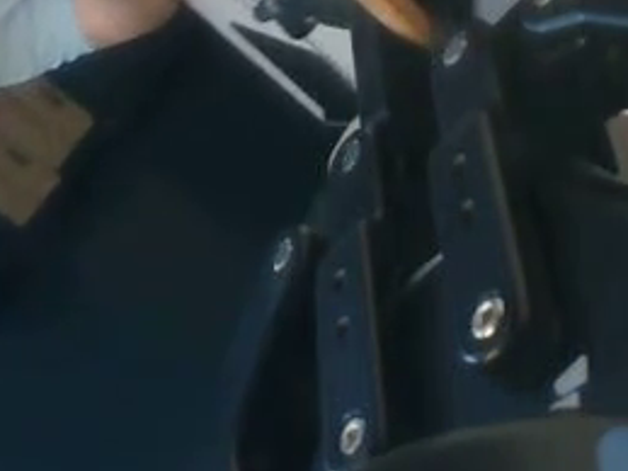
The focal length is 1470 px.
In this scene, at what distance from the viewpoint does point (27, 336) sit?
3.315 m

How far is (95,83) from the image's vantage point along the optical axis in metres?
3.452

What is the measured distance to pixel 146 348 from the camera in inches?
117.40

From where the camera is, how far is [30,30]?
74.91 inches

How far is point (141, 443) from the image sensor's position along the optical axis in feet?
9.205

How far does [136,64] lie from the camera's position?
135.06 inches

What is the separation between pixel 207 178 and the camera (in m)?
3.164

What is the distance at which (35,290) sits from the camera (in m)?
3.409

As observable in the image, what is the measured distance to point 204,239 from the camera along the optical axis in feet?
10.035
